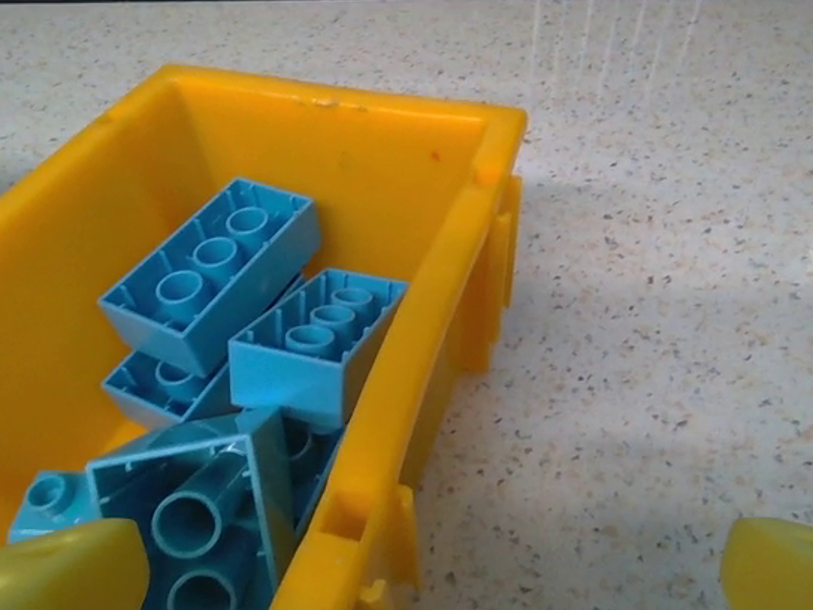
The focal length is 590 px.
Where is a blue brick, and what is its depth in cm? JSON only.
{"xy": [230, 259], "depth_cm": 17.0}
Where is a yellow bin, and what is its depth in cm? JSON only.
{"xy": [410, 180], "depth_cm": 17.7}
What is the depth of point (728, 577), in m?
0.093
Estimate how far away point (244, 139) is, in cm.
18.5
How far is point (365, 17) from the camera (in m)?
0.396
